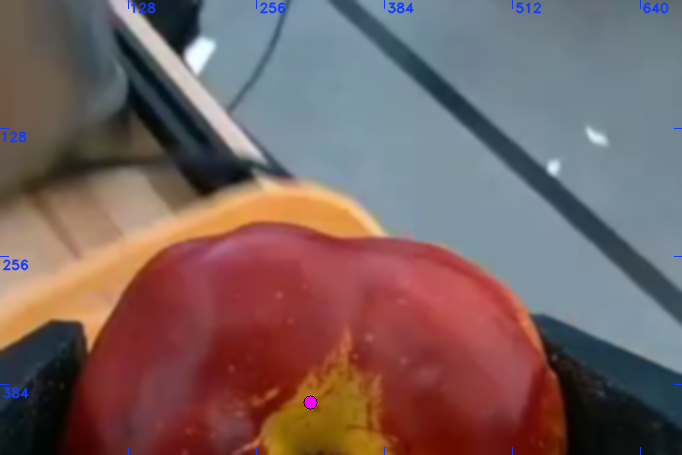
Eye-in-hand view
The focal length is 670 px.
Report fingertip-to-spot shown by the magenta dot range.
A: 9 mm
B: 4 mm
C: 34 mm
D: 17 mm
C
